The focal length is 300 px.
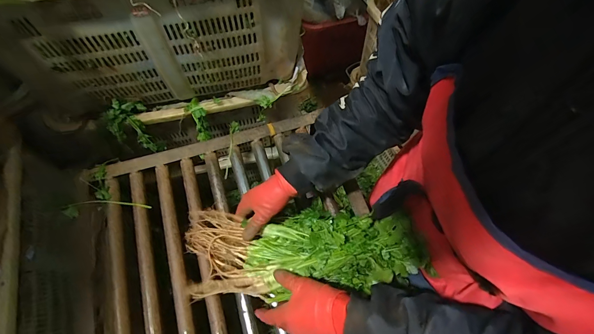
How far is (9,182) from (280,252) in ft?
2.193

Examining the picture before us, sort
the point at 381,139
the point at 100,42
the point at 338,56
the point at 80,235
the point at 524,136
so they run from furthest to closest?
the point at 338,56
the point at 80,235
the point at 100,42
the point at 381,139
the point at 524,136

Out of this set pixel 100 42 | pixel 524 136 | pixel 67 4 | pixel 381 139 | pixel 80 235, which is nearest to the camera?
pixel 524 136

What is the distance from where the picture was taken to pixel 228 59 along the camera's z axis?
65.2cm

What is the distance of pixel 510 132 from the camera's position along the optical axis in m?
0.171

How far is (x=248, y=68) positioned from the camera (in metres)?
0.696

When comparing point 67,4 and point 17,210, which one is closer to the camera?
point 67,4

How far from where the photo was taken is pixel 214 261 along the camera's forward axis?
485 millimetres

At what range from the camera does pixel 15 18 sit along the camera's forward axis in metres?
0.480

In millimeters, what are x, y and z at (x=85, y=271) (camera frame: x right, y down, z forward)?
(-584, 290, 820)

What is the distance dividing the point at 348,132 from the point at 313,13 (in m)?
1.050

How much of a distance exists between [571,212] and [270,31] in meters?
0.600

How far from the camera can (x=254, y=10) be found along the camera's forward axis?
1.873 ft

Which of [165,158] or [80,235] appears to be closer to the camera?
[165,158]

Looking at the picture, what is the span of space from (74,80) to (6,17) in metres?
0.152

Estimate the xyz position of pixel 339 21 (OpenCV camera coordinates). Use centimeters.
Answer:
(18.9, -64.8, 132.3)

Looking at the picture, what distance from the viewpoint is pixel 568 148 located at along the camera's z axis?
0.151 meters

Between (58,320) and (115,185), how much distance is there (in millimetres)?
377

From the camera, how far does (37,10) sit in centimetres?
47.4

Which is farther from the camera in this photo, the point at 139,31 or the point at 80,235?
the point at 80,235

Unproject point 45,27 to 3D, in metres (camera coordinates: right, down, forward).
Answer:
(-0.424, -0.235, 0.500)

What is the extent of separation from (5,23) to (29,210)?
1.424ft

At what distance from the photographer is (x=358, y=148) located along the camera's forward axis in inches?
16.44
